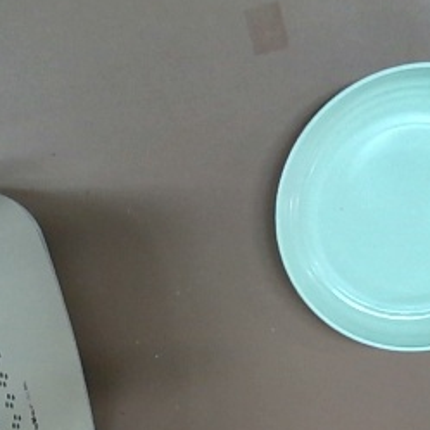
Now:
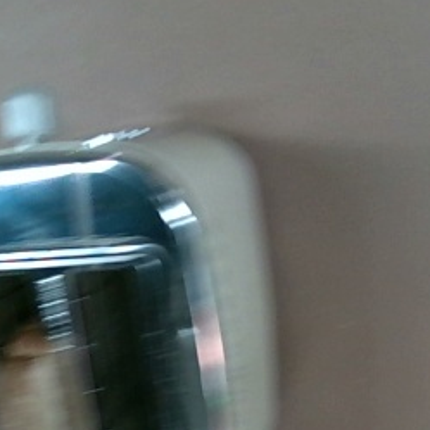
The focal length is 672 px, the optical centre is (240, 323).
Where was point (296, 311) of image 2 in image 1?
[107, 348]
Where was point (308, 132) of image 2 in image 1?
[92, 181]
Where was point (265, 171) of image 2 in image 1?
[57, 221]
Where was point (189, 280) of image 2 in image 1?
out of view
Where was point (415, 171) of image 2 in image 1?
[195, 210]
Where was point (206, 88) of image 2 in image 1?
out of view
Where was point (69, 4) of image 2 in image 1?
out of view
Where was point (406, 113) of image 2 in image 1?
[179, 158]
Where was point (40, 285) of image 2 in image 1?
out of view
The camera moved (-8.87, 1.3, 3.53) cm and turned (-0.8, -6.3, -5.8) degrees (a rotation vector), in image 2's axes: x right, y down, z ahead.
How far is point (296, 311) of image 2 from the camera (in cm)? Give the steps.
In image 1: (107, 348)
Lens distortion: small
Corrected for the turn = (107, 348) rotated by (0.8, 6.3, 5.8) degrees = (181, 329)
Disparity in x = 181 - 296 = -115 px
Pixels from centre = 181 - 240 = -59 px
Depth = (focal length * move right - pixels from centre * move ahead) / disparity = (672 * (-8.87) - (-59) * 3.53) / (-115) = (-5960.64 - (-208.27)) / (-115) = -5752.37 / (-115) = 50.0 cm
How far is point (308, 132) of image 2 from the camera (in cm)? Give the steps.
In image 1: (92, 181)
Lens distortion: small
Corrected for the turn = (92, 181) rotated by (0.8, 6.3, 5.8) degrees = (183, 163)
Disparity in x = 183 - 308 = -125 px
Pixels from centre = 183 - 240 = -57 px
Depth = (focal length * move right - pixels from centre * move ahead) / disparity = (672 * (-8.87) - (-57) * 3.53) / (-125) = (-5960.64 - (-201.21)) / (-125) = -5759.43 / (-125) = 46.1 cm
